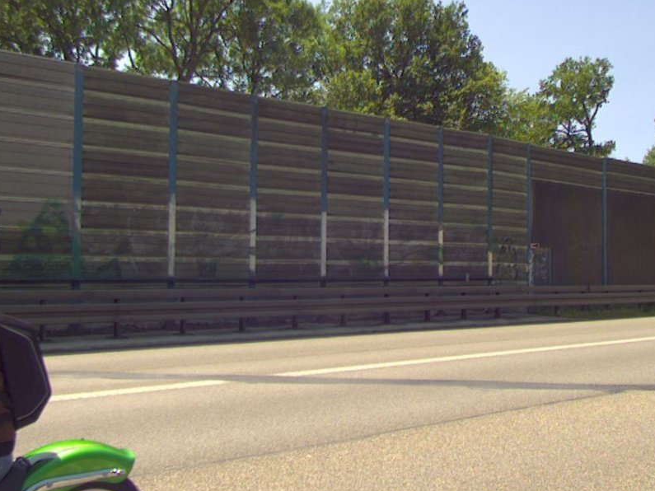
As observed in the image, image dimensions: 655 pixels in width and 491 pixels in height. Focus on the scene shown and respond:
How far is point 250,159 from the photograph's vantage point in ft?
58.3

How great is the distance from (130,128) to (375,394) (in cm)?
888

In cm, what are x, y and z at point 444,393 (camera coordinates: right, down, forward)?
(134, 163, 937)

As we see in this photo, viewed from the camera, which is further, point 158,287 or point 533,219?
point 533,219

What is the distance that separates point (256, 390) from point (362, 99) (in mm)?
35341

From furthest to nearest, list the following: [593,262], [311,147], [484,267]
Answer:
[593,262]
[484,267]
[311,147]

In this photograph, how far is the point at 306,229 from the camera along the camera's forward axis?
736 inches

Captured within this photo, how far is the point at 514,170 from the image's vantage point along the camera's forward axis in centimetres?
2369

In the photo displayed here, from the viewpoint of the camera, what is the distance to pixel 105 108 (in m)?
15.7

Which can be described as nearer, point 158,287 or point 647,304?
point 158,287

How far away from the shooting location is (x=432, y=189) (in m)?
21.5

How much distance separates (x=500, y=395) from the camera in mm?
9322

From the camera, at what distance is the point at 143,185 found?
53.1 ft

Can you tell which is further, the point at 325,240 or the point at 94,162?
the point at 325,240

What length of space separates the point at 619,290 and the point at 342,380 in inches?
749

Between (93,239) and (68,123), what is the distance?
212 centimetres

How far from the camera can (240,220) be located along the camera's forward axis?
17.6m

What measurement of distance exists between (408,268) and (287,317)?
404 cm

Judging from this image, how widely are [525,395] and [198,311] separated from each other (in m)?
7.53

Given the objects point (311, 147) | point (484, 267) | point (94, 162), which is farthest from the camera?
point (484, 267)

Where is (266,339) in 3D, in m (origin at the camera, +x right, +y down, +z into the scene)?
(-1.14, 1.69, 15.20)

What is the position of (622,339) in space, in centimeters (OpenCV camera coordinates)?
(585, 179, 1618)

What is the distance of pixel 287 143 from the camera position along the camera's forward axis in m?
18.5
